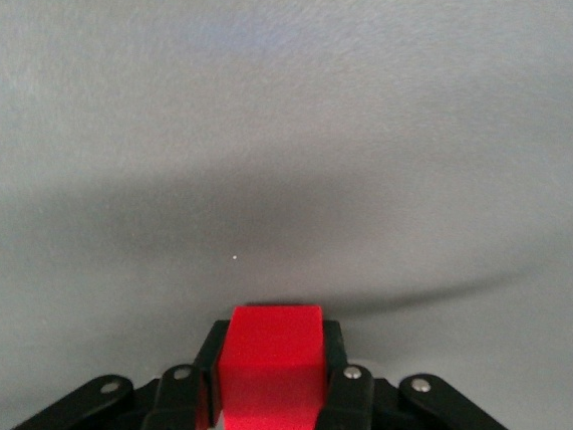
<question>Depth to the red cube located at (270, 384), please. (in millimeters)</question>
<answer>123</answer>
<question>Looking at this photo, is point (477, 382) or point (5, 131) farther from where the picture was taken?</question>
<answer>point (477, 382)</answer>
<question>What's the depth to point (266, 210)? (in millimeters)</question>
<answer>148</answer>
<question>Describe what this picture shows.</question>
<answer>A bright red block sits between the black fingers of a gripper, in front of a plain grey surface with soft shadows.</answer>
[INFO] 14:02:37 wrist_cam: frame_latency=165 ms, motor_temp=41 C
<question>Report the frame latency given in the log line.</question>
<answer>The frame latency is 165 ms.</answer>
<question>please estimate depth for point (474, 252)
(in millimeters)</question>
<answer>153</answer>
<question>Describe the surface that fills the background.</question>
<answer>It is a plain, smooth grey surface with soft shadows across it.</answer>
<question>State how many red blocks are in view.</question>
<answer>There is one red block.</answer>
